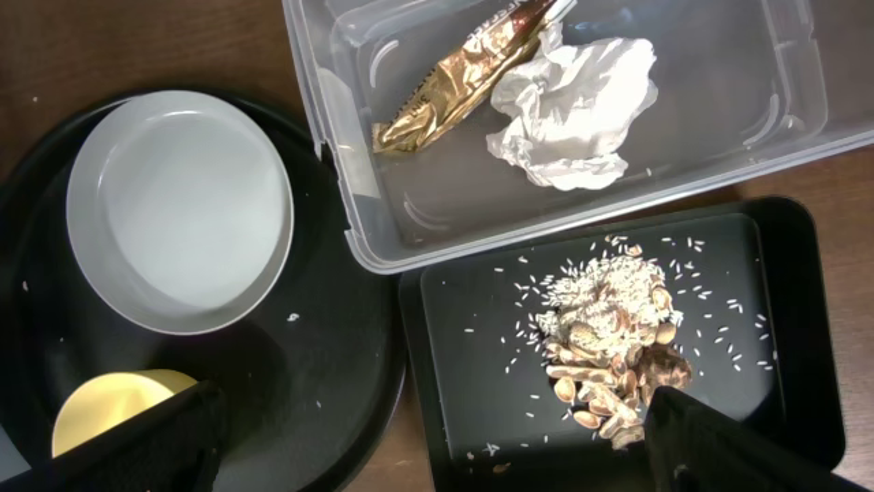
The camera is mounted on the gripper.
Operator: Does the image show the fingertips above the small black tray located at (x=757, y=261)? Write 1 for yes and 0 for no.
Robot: 0
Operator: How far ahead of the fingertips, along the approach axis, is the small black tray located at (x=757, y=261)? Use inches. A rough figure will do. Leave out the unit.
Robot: 8
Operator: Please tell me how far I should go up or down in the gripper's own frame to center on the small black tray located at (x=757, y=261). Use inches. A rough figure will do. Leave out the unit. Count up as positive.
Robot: -3
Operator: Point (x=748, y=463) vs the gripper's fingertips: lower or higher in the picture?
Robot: lower
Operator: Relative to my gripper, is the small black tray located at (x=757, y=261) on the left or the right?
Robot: right
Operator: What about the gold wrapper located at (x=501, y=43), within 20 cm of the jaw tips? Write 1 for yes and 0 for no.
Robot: 0
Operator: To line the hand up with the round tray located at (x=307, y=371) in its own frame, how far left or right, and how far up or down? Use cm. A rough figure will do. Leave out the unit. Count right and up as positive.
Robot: [-10, -17]
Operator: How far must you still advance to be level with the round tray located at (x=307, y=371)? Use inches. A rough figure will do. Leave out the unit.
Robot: 8
